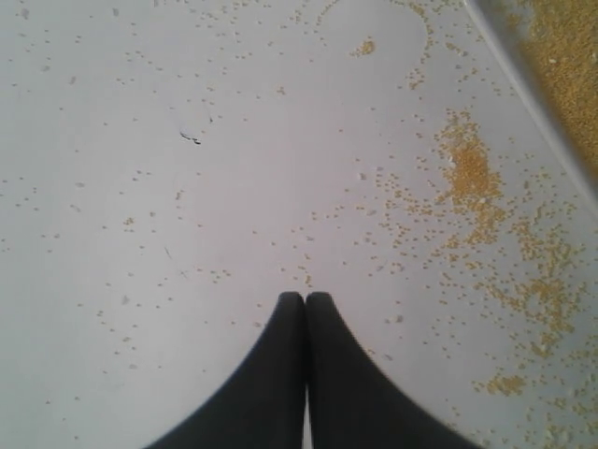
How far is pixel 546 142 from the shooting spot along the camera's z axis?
0.27 meters

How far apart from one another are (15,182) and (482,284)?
279 mm

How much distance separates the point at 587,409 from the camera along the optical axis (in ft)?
0.83

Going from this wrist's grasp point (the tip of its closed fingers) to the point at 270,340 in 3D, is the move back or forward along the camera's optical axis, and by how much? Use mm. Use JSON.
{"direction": "back", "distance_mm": 29}

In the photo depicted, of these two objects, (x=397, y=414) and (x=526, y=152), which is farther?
(x=526, y=152)

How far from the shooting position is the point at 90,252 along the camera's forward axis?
0.887ft

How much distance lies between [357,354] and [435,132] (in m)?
0.21

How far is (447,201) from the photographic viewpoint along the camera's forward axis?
270 millimetres

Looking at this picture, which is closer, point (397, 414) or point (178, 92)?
point (397, 414)

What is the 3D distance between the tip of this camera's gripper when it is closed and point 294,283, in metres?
0.15

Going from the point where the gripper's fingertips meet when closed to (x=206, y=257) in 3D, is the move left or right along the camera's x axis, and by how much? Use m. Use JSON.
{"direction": "left", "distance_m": 0.056}

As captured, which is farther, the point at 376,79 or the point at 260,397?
the point at 376,79

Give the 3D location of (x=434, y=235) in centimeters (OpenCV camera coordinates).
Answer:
(7.9, 1.8, 26.8)

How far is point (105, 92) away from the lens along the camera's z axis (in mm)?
282

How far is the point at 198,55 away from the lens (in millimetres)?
285

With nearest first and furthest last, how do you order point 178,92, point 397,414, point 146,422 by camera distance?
1. point 397,414
2. point 146,422
3. point 178,92

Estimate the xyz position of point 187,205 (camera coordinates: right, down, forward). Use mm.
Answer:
(-66, 1, 273)

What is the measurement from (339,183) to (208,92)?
0.320 ft

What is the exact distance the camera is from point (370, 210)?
270mm

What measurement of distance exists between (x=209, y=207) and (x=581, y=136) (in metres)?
0.22

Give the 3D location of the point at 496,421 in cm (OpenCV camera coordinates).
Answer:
(10.8, 11.9, 25.4)

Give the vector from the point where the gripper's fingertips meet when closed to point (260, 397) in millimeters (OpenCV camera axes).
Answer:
(-8, -2, -48)

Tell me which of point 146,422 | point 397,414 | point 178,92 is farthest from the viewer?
point 178,92

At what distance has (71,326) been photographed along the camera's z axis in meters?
0.27

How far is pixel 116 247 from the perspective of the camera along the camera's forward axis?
27.0 centimetres

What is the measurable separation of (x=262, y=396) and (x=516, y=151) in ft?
0.82

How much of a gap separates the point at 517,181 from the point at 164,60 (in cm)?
22.3
